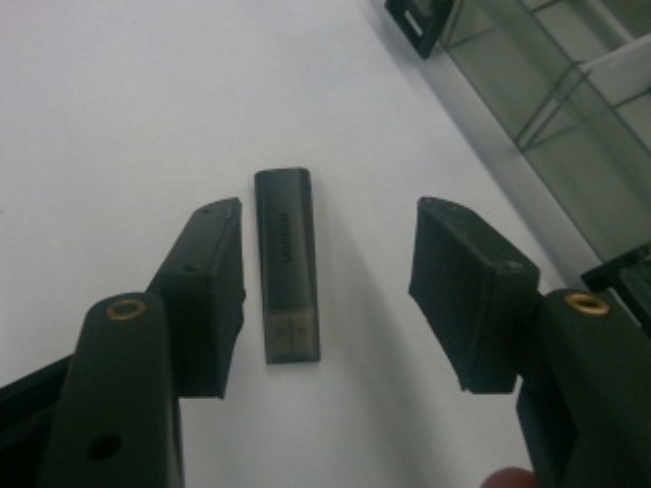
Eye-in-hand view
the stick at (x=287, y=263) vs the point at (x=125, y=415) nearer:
point at (x=125, y=415)
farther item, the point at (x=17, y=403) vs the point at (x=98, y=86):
point at (x=98, y=86)
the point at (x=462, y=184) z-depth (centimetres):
15.1
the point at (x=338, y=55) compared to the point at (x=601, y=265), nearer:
point at (x=601, y=265)
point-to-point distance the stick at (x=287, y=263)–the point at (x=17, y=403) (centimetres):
8.3
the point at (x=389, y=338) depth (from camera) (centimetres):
13.6
